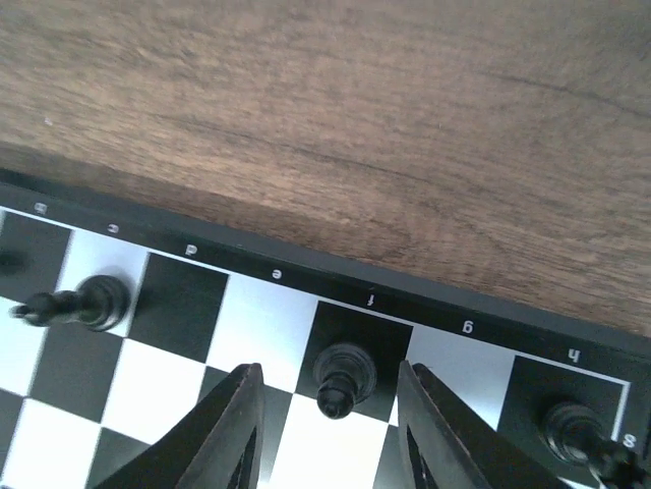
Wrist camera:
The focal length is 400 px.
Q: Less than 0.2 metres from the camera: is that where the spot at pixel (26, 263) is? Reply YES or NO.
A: YES
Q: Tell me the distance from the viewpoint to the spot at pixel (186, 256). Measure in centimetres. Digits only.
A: 13.8
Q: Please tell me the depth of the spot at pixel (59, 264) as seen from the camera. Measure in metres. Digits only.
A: 0.145
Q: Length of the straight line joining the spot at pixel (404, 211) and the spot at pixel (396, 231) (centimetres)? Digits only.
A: 0.8
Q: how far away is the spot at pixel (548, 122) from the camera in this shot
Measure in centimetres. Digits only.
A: 14.1
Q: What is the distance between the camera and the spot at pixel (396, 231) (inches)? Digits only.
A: 5.7
